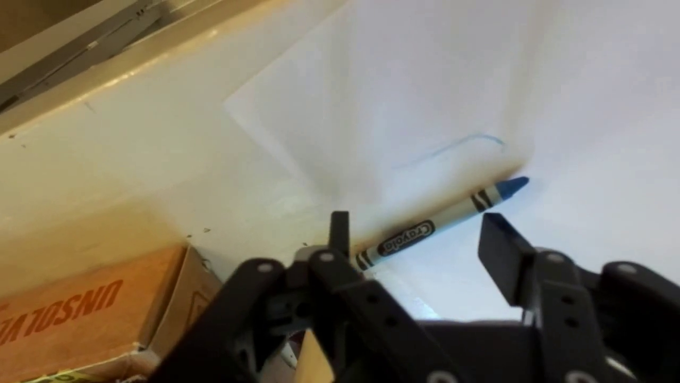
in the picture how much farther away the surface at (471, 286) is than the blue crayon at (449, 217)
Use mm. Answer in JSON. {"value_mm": 36}
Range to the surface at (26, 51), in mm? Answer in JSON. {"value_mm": 646}
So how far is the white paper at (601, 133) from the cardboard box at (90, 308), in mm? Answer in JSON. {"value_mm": 222}
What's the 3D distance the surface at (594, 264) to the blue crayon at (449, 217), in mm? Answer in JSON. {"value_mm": 91}
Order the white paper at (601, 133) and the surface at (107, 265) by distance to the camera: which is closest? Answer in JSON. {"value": "white paper at (601, 133)"}
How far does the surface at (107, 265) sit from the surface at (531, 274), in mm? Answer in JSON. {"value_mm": 187}
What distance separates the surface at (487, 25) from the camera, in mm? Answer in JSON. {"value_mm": 127}
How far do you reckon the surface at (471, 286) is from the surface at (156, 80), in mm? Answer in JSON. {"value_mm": 177}
